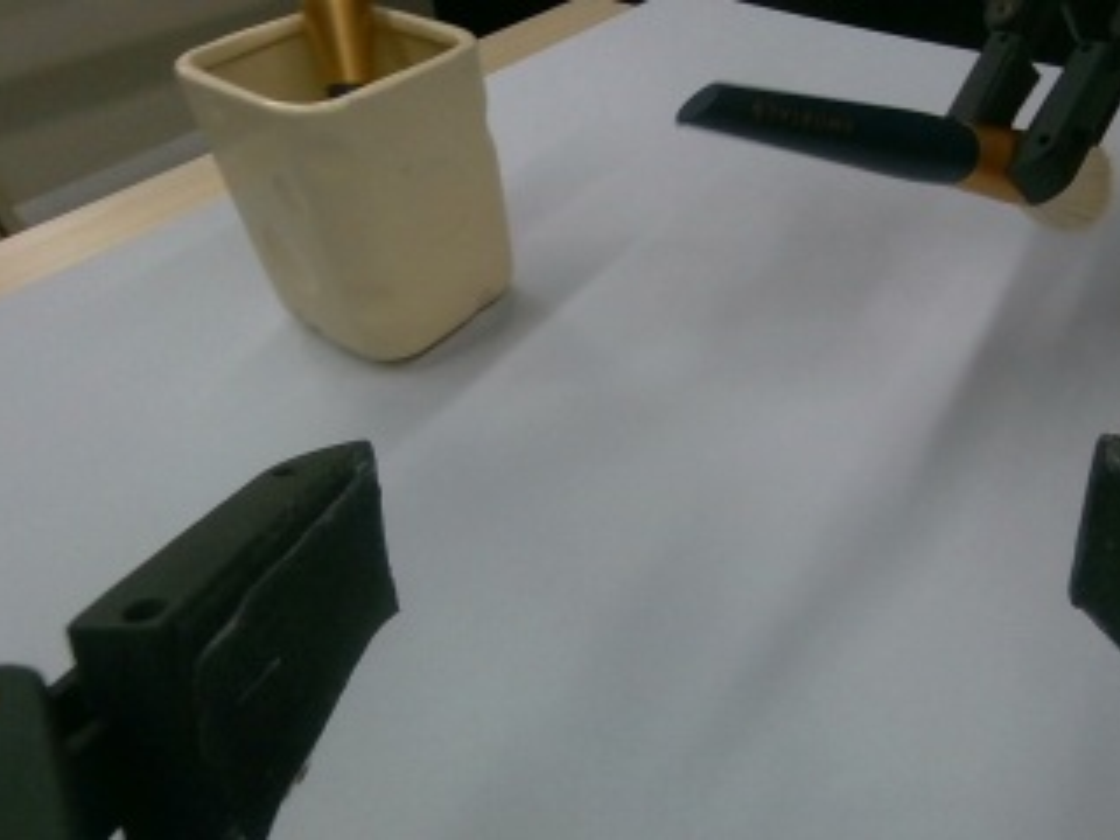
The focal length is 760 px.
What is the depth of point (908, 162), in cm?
18.5
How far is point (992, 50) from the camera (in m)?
0.233
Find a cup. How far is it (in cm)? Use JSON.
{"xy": [358, 169], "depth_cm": 24.5}
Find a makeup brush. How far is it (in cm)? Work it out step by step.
Location: (341, 57)
Endpoints: (313, 49), (372, 49)
Apparent size = 372 - 313 = 59 px
True size ≈ 2.1 cm
Distance from the camera = focal length * true size / apparent size = 760 * 2.1 / 59 = 27.1 cm
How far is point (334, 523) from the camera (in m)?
0.079
